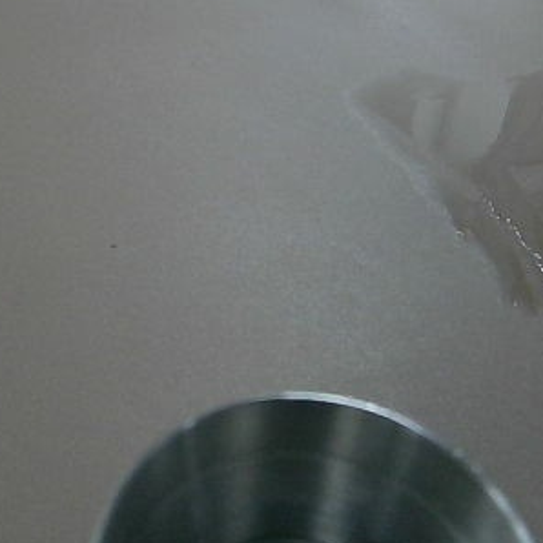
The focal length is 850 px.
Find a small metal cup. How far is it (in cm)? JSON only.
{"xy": [316, 540], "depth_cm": 11.2}
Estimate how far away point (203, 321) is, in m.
0.281
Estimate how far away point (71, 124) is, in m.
0.375
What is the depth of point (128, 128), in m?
0.374
